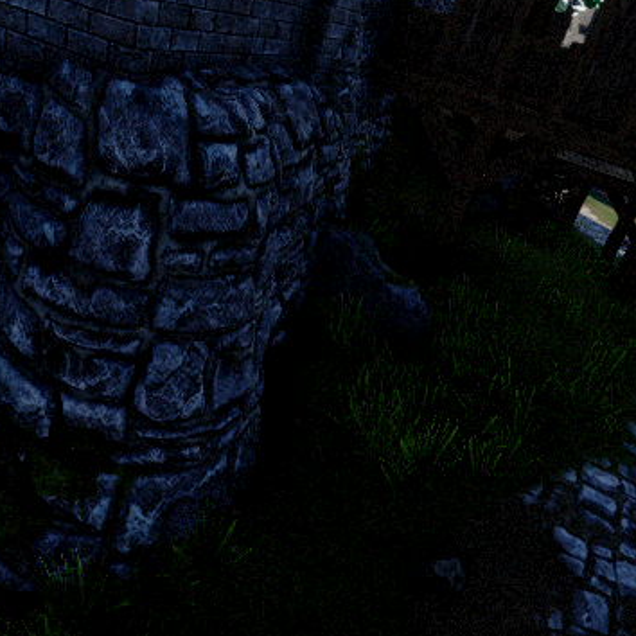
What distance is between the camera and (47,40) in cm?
456

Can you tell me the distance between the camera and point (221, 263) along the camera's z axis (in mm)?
4703

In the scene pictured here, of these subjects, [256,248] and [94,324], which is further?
[256,248]

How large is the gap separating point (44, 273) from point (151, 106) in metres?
1.59

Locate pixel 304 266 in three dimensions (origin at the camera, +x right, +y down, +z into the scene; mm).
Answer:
(-209, -706, 7666)

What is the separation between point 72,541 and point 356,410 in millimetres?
3196

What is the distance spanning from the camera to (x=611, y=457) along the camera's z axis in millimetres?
6882

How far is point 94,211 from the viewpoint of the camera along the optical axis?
168 inches

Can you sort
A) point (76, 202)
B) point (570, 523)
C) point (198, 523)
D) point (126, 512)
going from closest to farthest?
point (76, 202)
point (126, 512)
point (198, 523)
point (570, 523)

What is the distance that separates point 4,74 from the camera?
4773mm

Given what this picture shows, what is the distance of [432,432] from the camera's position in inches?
255

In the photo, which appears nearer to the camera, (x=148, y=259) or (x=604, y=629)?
(x=148, y=259)

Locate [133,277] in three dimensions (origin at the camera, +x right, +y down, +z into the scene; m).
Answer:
(-1.45, -0.33, 4.41)

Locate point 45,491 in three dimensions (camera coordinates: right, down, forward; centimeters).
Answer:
(-227, 142, 478)

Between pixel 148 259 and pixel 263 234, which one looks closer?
pixel 148 259

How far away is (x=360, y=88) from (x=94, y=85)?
602cm

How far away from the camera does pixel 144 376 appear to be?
4.62 meters

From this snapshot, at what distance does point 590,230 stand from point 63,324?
30.9m

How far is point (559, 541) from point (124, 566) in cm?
411

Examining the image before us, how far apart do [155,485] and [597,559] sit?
426 cm

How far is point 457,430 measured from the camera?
6.84m

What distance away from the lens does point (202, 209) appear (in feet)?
14.6

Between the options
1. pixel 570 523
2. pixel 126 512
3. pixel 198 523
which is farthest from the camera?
pixel 570 523
